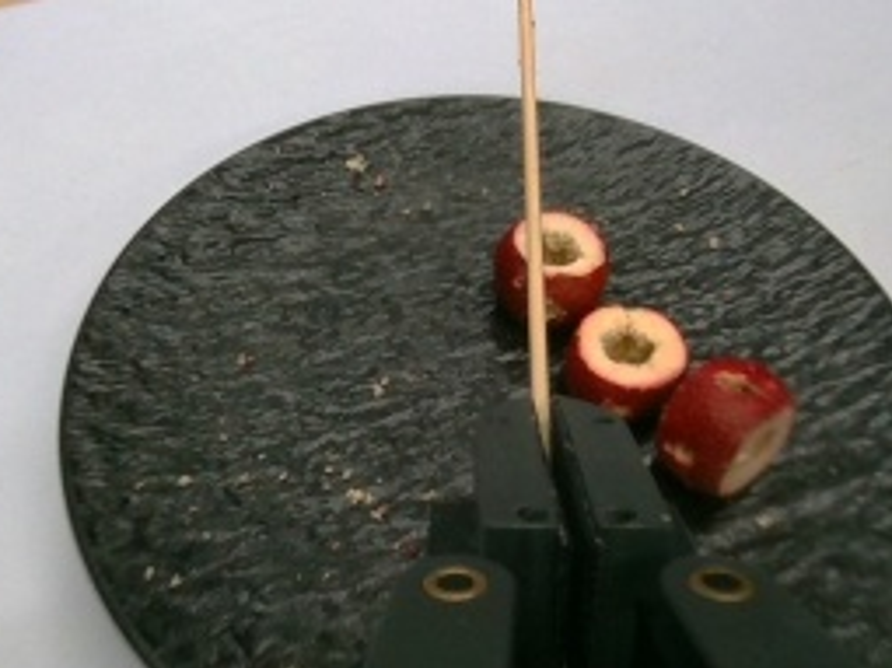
How much jaw opening does the fruit at pixel 725,428 require? Reply in plain English.
The width of the fruit at pixel 725,428 is 3 cm.
Which one is more in the foreground, the round black textured plate or the fruit at pixel 725,428? Reply in plain English.
The round black textured plate and the fruit at pixel 725,428 differ in depth, and the closer of them is the fruit.
